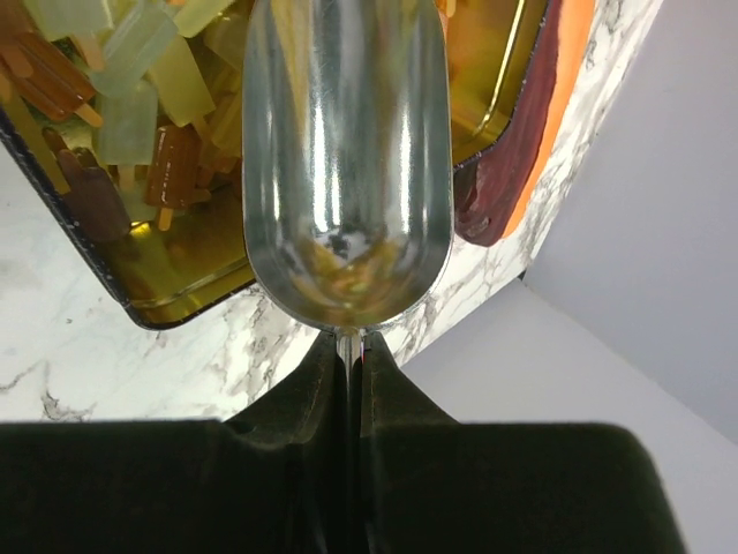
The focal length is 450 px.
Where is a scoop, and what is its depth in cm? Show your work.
Pixel: (347, 127)
Edges: (243, 184), (450, 184)
Size in pixels = 450 − 243 = 207 px
Actual size ≈ 5.5 cm
Depth = focal length × actual size / size in pixels = 450 × 5.5 / 207 = 12.0 cm
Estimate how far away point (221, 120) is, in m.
0.151
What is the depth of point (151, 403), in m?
0.239
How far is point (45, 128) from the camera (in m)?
0.119
